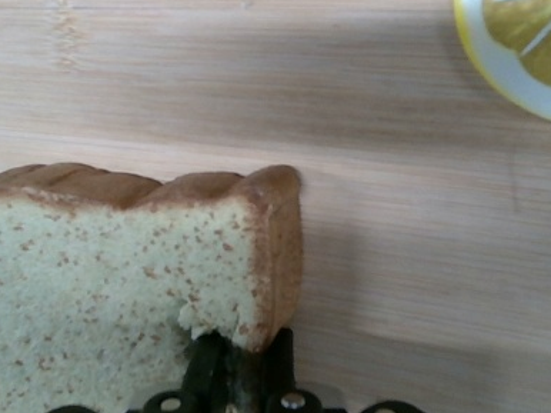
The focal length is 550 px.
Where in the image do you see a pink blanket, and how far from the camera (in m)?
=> There isn't a pink blanket in this view.
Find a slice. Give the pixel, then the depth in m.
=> (82,297), 0.16 m
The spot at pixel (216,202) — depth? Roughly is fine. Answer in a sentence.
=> The picture puts the spot at pixel (216,202) at a depth of 0.14 m.
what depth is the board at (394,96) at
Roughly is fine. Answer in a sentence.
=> From the viewpoint of this photo, the board at (394,96) is 0.13 m away.
